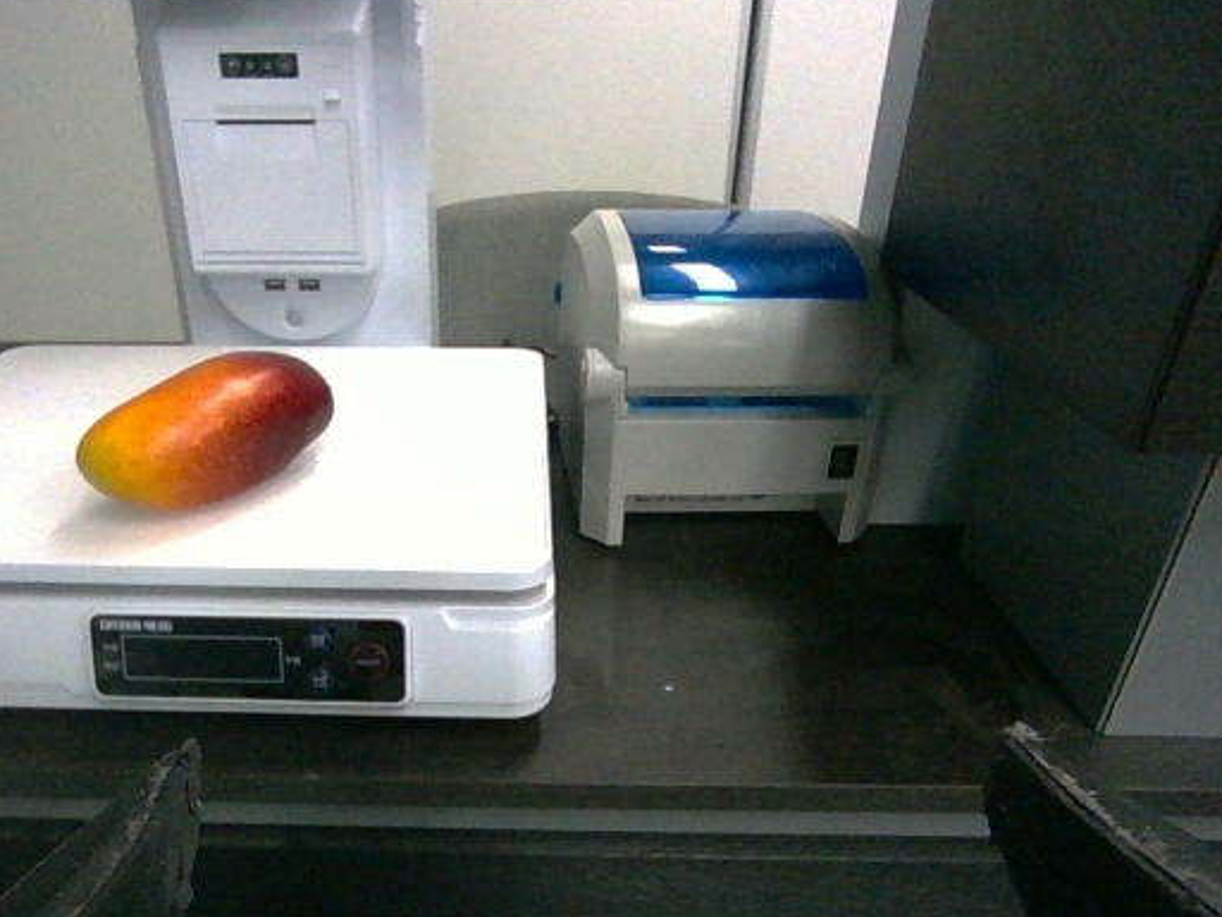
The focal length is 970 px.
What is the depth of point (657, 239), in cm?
54.3
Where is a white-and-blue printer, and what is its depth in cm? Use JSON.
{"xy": [726, 335], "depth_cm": 51.2}
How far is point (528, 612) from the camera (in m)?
0.399
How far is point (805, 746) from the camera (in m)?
0.427
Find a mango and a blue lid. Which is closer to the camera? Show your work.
Mango: at (227, 421), depth ~ 40.9 cm
Blue lid: at (695, 254), depth ~ 52.9 cm
Comparison: 40.9 < 52.9
Closer to the camera: mango
